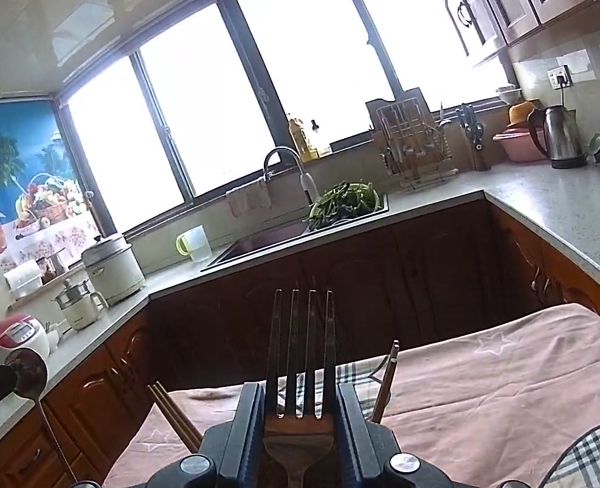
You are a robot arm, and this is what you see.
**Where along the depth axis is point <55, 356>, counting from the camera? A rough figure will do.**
116 centimeters

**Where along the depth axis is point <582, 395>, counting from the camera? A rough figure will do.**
31 centimeters

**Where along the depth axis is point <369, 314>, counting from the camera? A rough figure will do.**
138 centimeters

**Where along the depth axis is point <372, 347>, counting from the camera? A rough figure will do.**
142 centimeters

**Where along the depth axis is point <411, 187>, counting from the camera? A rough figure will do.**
157 centimeters

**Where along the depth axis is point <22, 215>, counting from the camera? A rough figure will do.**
168 centimeters

